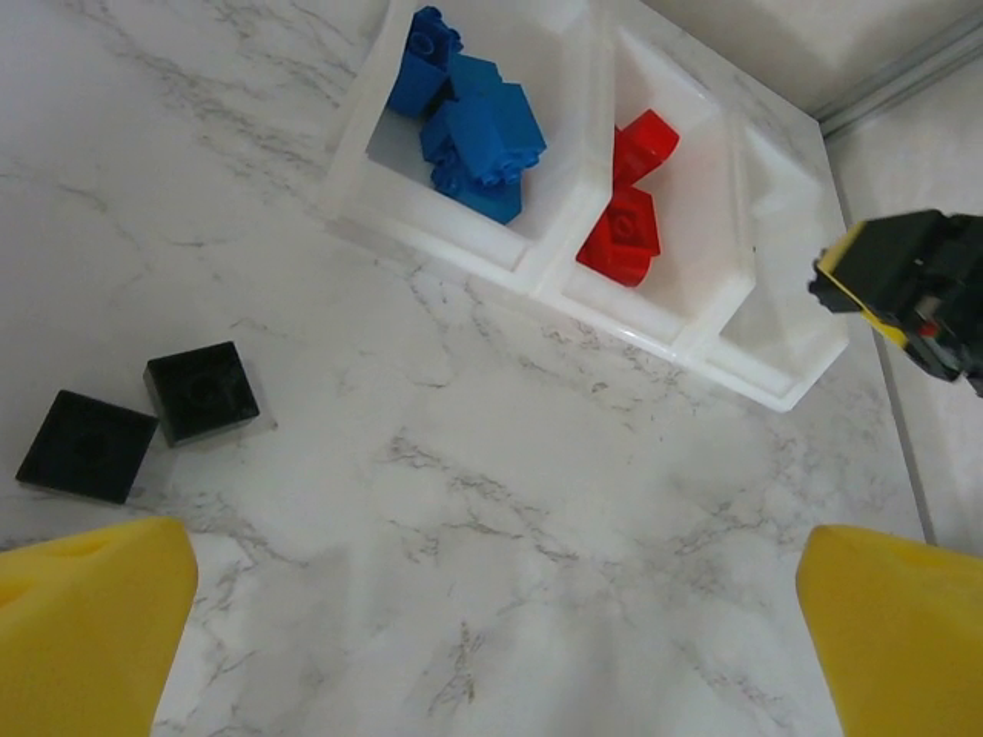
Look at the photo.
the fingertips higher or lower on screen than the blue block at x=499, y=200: lower
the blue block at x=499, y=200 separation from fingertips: 260 millimetres
